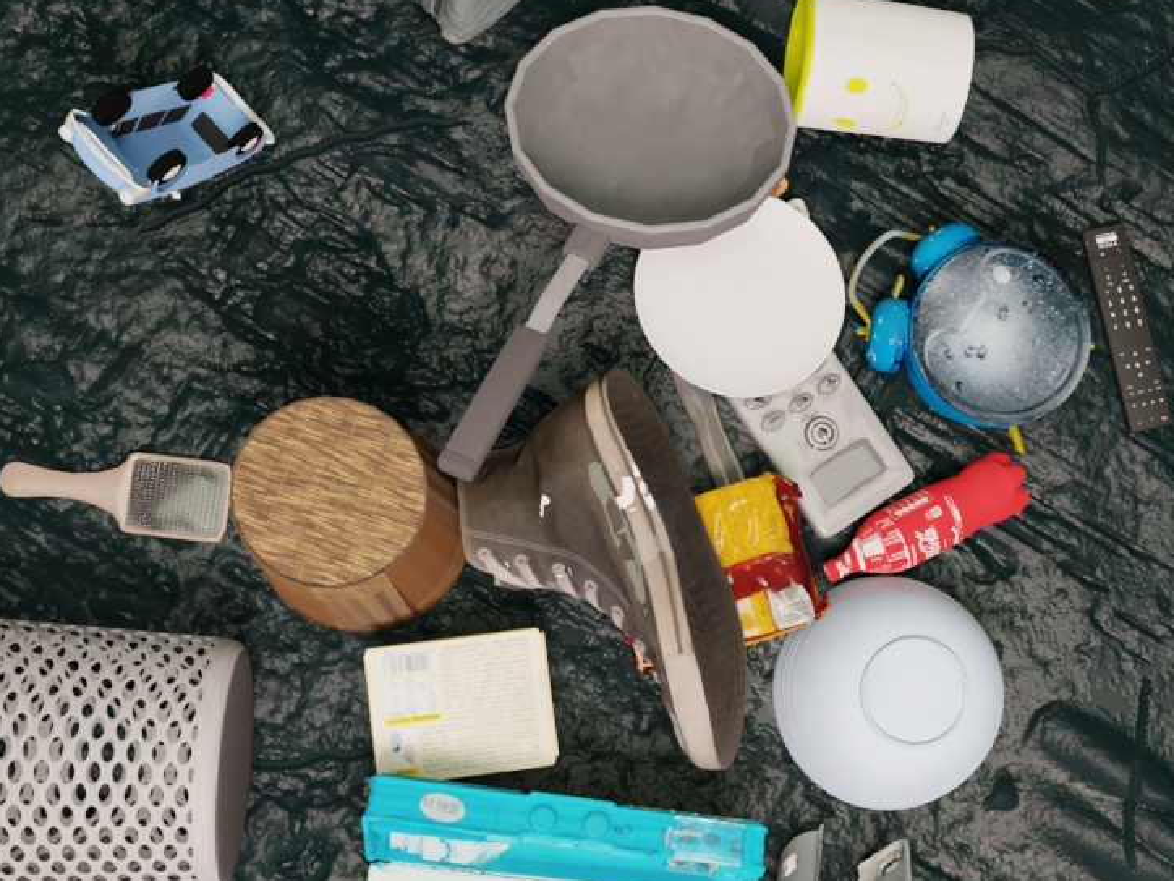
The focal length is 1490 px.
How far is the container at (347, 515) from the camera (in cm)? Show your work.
Opposite edges: (347, 397), (347, 631)
Real span: about 13.2 cm
Apparent span = 631 - 397 = 234 px
Distance = focal length * real span / apparent span = 1490 * 13.2 / 234 = 84.1 cm
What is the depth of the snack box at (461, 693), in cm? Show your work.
Opposite edges: (369, 721), (553, 699)
Real span: about 11.1 cm
Apparent span = sqrt((553 - 369)^2 + (721 - 699)^2) = 185 px
Distance = focal length * real span / apparent span = 1490 * 11.1 / 185 = 89.4 cm
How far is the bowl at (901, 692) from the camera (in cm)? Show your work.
Opposite edges: (887, 576), (887, 810)
Real span: about 14.6 cm
Apparent span = 810 - 576 = 234 px
Distance = focal length * real span / apparent span = 1490 * 14.6 / 234 = 93.0 cm
